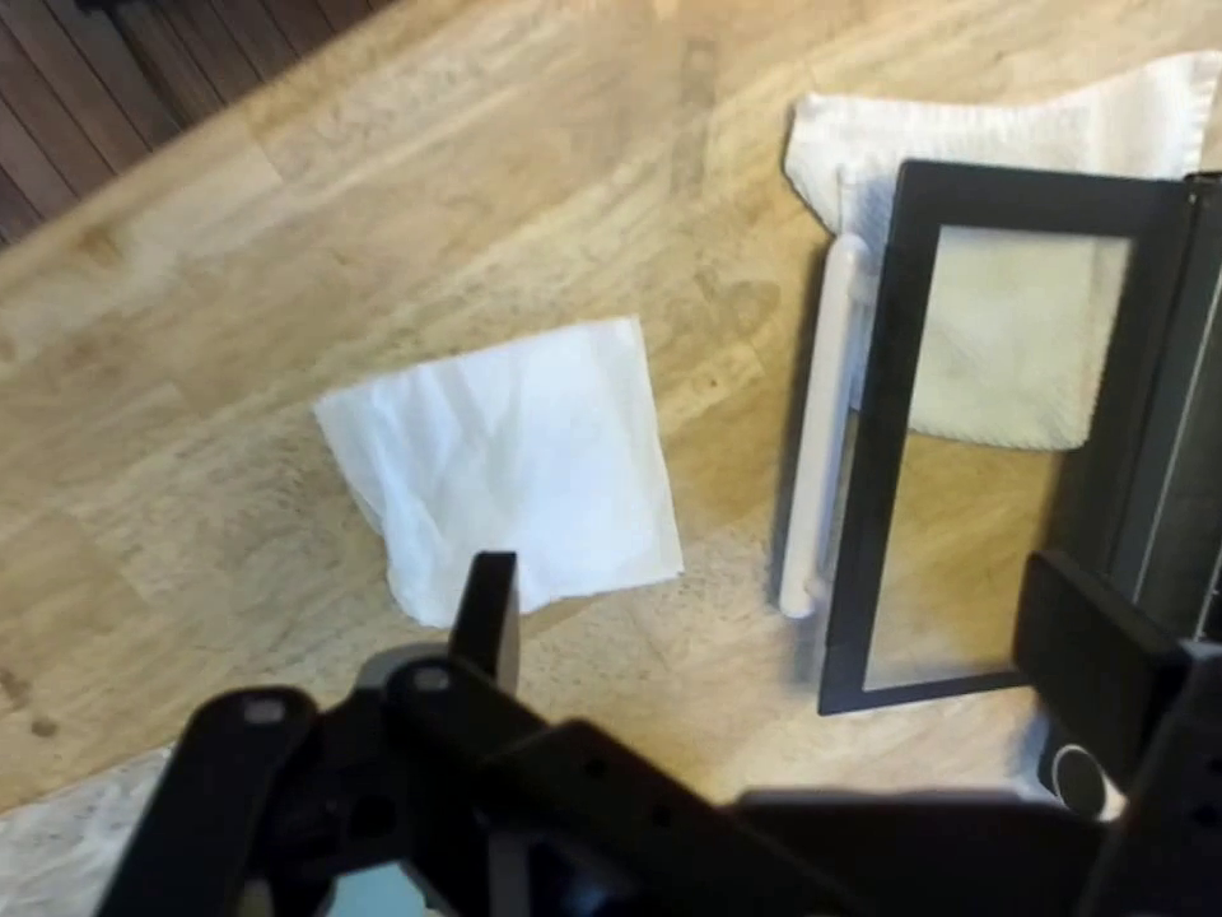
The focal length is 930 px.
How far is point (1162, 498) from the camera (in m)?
0.497
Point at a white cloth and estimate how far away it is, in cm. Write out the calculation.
Pixel: (497, 441)
Edges: (364, 512), (658, 443)
Apparent span = √((658 - 364)² + (512 - 443)²) = 302 px
Real span ≈ 15.5 cm
Distance = focal length × real span / apparent span = 930 × 15.5 / 302 = 47.7 cm
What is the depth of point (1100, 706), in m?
0.134
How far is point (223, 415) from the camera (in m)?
0.458
